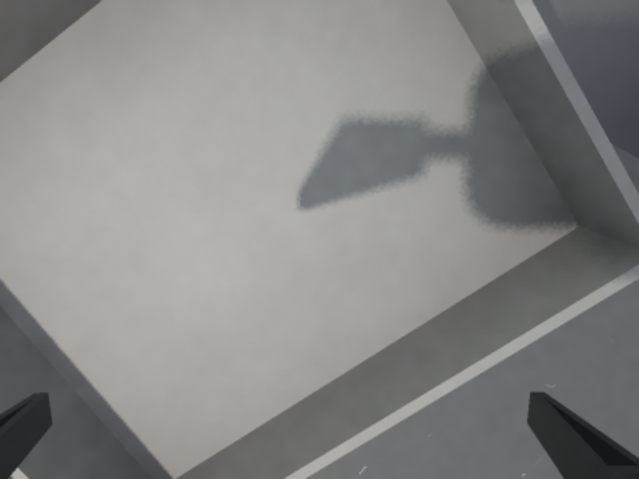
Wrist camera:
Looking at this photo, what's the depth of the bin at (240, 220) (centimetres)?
around 25.0 centimetres

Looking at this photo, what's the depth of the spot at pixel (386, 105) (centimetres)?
around 23.8 centimetres

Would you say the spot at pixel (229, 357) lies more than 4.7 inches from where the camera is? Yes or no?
yes

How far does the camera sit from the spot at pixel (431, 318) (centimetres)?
around 26.2 centimetres

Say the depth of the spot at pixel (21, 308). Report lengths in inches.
around 10.3 inches

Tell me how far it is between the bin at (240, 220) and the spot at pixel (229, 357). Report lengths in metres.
around 0.077 metres

